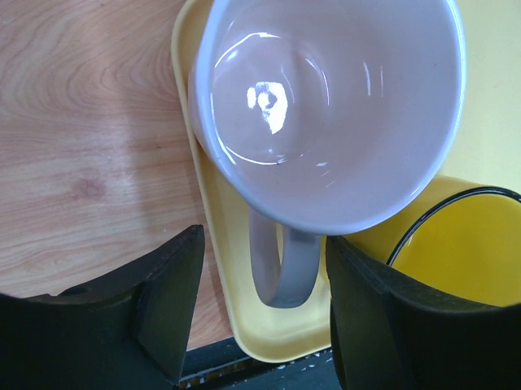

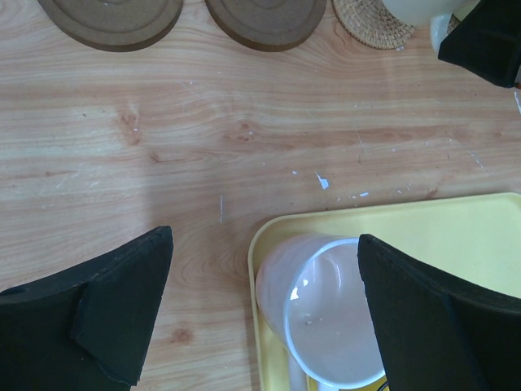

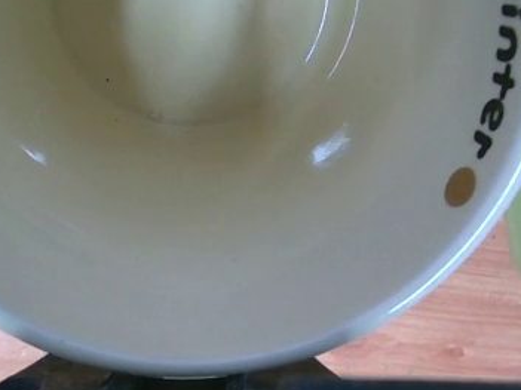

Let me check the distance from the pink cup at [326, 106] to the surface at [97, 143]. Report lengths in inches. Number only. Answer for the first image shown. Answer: 4.8
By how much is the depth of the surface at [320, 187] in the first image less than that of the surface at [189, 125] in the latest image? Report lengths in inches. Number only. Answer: 1.0
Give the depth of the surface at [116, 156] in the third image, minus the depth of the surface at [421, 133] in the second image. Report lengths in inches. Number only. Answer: -7.3
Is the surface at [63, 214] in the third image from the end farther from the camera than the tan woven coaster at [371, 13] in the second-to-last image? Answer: Nope
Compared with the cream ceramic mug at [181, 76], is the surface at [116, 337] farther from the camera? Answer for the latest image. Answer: Nope
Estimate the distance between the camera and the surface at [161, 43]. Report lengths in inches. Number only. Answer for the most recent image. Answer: 6.1
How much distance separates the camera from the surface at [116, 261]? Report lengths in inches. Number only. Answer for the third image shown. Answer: 3.8
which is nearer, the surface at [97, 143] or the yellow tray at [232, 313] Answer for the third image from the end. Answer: surface at [97, 143]
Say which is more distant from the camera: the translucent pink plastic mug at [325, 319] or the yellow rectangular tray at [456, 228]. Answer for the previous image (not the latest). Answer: yellow rectangular tray
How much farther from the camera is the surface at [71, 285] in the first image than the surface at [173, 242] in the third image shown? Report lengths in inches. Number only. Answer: 2.7
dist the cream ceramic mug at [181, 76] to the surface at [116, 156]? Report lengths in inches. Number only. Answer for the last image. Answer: 1.5
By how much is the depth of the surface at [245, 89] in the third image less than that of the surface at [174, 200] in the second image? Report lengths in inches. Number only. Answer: 3.7
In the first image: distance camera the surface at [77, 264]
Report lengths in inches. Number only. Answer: 6.7
